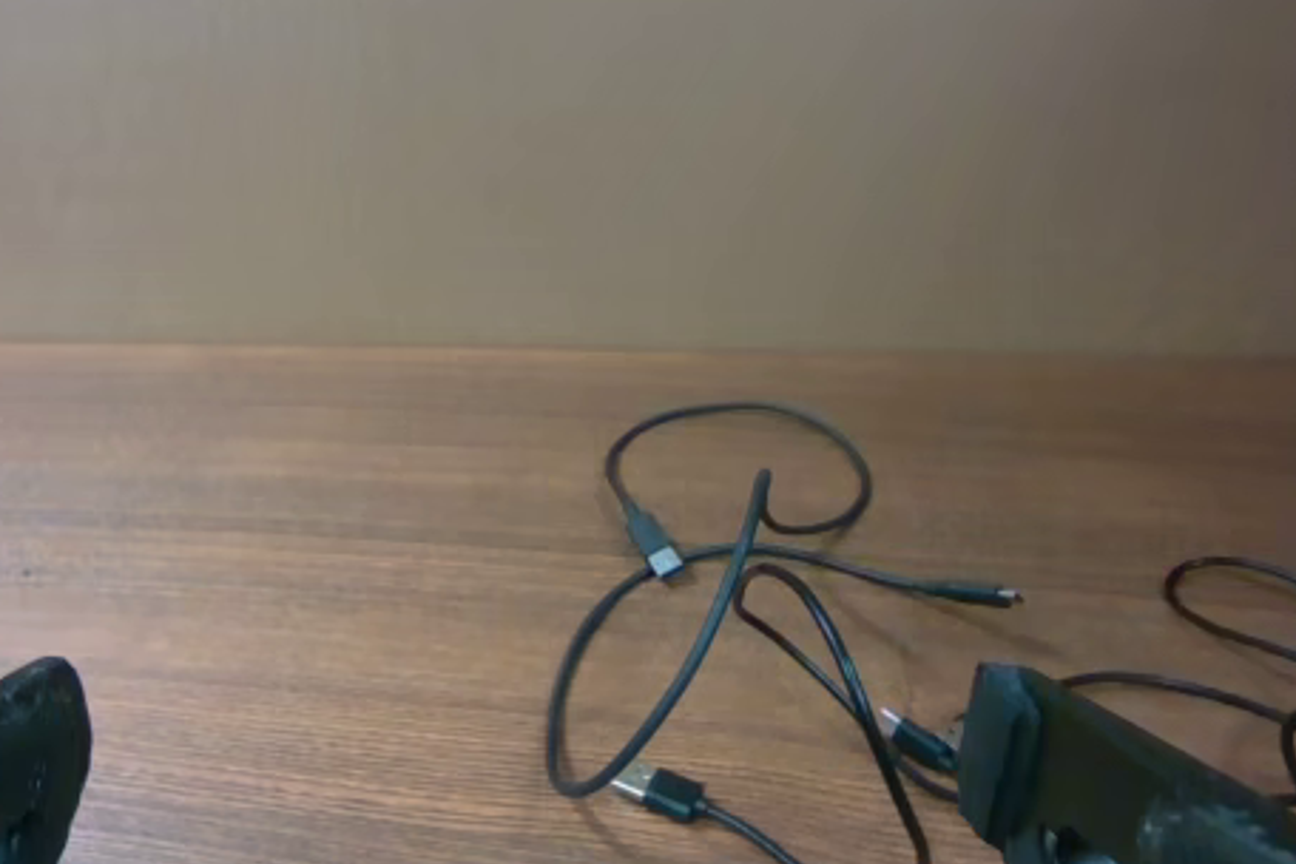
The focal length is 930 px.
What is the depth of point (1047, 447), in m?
0.492
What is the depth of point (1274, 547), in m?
0.405
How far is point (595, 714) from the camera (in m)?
0.340
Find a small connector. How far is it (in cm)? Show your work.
Location: (657, 788)
Opposite edges: (621, 775), (703, 808)
Apparent size = √((703 − 621)² + (808 − 775)²) = 88 px
Physical size ≈ 2.9 cm
Depth = focal length × physical size / apparent size = 930 × 2.9 / 88 = 30.6 cm
